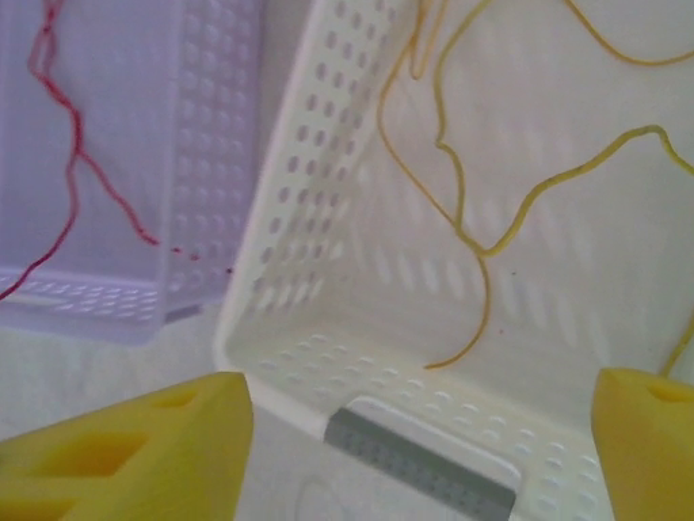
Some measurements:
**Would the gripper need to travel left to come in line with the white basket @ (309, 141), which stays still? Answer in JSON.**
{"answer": true}

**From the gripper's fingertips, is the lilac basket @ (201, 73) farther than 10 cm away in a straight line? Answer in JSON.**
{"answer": true}

